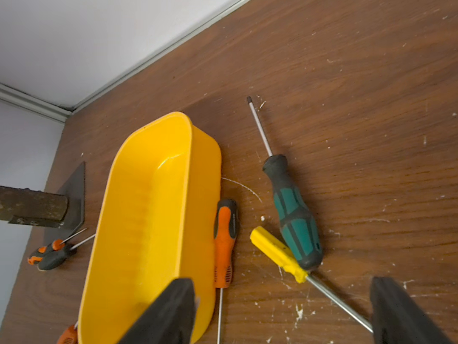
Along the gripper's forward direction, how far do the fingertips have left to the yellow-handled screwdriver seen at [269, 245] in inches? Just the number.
5.6
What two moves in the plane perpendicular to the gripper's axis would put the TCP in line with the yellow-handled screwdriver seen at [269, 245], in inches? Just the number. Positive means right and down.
(-0.1, 5.0)
